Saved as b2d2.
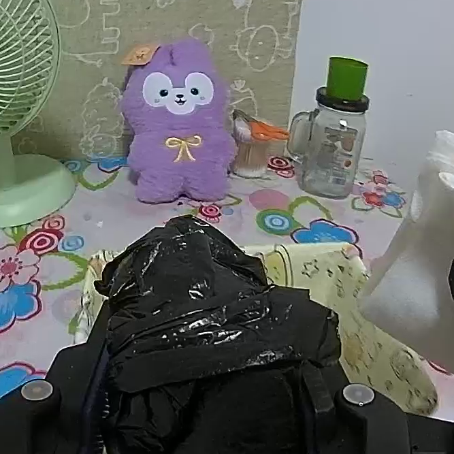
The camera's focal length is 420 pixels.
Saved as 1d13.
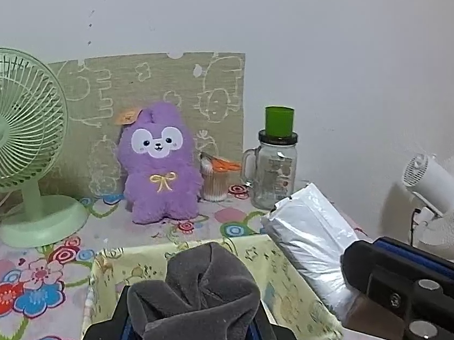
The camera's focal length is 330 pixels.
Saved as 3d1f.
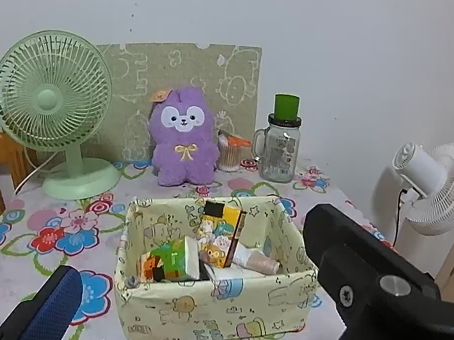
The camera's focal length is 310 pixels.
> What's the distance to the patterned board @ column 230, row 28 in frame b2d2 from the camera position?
About 56.5cm
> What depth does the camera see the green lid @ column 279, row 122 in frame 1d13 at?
About 53.8cm
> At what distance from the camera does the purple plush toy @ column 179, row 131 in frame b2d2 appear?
About 50.5cm
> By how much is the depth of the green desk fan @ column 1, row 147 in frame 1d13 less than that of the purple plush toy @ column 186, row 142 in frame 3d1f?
21.6cm
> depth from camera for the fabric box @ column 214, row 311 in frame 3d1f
About 26.8cm
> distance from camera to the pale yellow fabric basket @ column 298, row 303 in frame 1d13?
About 28.5cm
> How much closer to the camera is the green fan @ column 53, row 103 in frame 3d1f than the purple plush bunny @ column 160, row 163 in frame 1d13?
12.4cm
